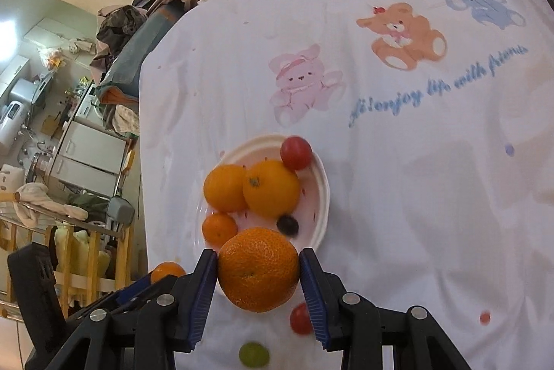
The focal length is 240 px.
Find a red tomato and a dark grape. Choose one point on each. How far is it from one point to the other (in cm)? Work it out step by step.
Red tomato: pixel (296, 152), depth ≈ 22.3 cm
Dark grape: pixel (287, 225), depth ≈ 23.6 cm
Offset across the image ≈ 7.2 cm
Depth offset = 23.6 - 22.3 = 1.3 cm
Total distance = sqrt(offset across the image^2 + depth offset^2) = sqrt(7.2^2 + 1.3^2) = 7.3 cm
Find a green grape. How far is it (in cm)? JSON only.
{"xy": [253, 355], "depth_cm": 20.3}
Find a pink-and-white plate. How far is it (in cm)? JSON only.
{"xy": [323, 186], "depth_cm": 21.7}
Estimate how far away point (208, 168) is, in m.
0.36
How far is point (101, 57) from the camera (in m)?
0.66
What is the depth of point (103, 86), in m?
0.41
